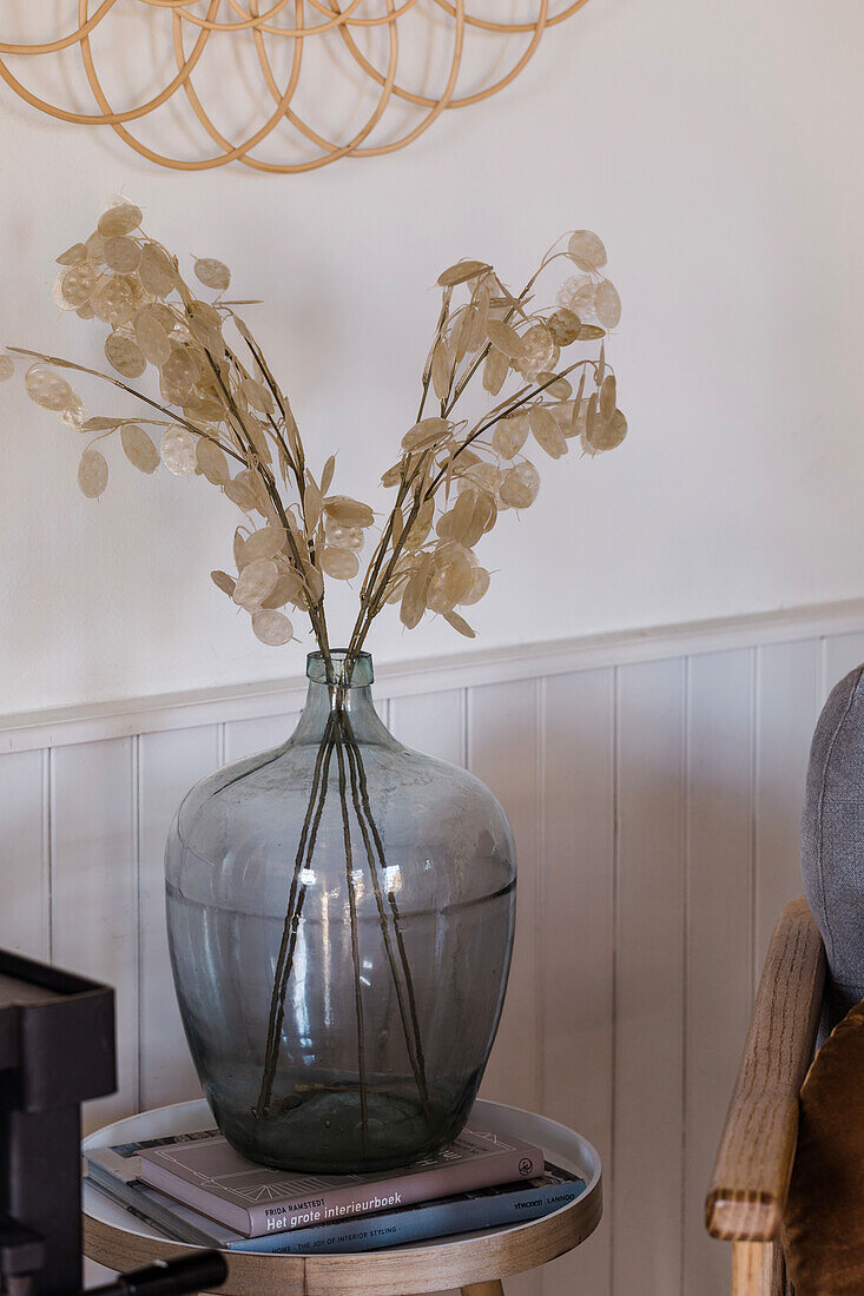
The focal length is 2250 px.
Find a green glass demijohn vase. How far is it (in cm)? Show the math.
Location: (342, 937)
Endpoints: (337, 1170), (342, 653)
Span in the image = sqrt((342 - 337)^2 + (1170 - 653)^2) = 517 px
Real span ≈ 40.7 cm
Distance = focal length * real span / span in the image = 2250 * 40.7 / 517 = 177.1 cm
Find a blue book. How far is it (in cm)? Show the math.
Location: (351, 1231)
Endpoints: (103, 1192), (581, 1192)
Span in the image = 581 - 103 = 478 px
Real span ≈ 37.1 cm
Distance = focal length * real span / span in the image = 2250 * 37.1 / 478 = 174.6 cm
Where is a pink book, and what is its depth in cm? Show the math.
Location: (324, 1194)
Endpoints: (145, 1182), (542, 1170)
Span in the image = sqrt((542 - 145)^2 + (1182 - 1170)^2) = 397 px
Real span ≈ 31.1 cm
Distance = focal length * real span / span in the image = 2250 * 31.1 / 397 = 176.3 cm
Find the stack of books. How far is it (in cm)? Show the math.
Location: (325, 1204)
Endpoints: (88, 1177), (579, 1192)
Span in the image = sqrt((579 - 88)^2 + (1192 - 1177)^2) = 491 px
Real span ≈ 38.3 cm
Distance = focal length * real span / span in the image = 2250 * 38.3 / 491 = 175.5 cm
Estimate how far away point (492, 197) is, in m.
2.22
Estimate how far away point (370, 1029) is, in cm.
175.4
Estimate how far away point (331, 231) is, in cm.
211.4
